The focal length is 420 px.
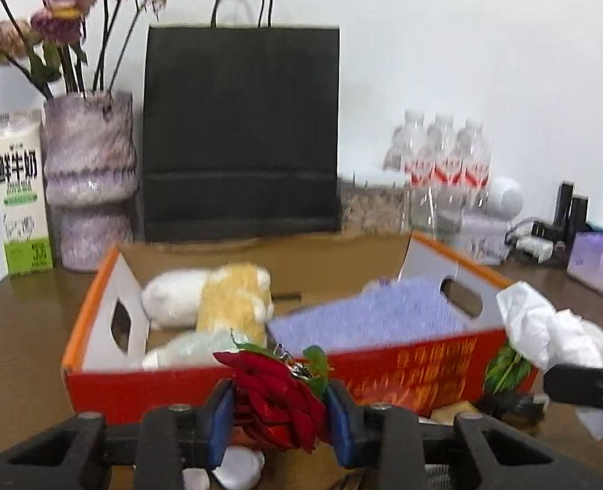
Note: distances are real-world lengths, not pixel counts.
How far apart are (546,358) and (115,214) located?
1.707 ft

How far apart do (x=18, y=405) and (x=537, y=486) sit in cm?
32.6

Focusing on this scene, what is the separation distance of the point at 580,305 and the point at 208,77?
57.7 cm

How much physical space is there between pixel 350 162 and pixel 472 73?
299mm

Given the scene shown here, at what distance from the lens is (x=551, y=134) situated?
748 mm

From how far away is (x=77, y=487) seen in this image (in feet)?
0.179

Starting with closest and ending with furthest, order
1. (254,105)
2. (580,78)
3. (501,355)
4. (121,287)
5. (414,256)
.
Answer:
(501,355) < (121,287) < (414,256) < (254,105) < (580,78)

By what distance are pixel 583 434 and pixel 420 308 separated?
0.169 metres

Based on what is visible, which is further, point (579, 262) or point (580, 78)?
point (580, 78)

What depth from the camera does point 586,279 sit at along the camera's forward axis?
0.546m

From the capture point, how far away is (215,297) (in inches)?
12.74

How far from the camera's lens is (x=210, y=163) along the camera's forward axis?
523mm

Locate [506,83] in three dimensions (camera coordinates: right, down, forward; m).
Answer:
(0.399, -0.321, 0.696)

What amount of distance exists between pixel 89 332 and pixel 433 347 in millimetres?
208

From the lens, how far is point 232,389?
126 mm

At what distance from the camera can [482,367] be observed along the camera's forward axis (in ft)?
0.833

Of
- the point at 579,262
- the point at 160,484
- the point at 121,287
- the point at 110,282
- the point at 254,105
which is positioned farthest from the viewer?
the point at 579,262

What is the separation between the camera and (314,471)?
0.698 feet

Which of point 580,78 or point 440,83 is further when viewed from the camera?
point 580,78

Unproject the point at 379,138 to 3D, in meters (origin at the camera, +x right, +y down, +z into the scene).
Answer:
(0.132, -0.181, 0.677)

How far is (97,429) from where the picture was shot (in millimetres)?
80

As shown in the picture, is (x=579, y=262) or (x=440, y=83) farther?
(x=440, y=83)

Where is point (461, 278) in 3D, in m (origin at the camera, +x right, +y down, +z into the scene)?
(0.156, 0.030, 0.384)
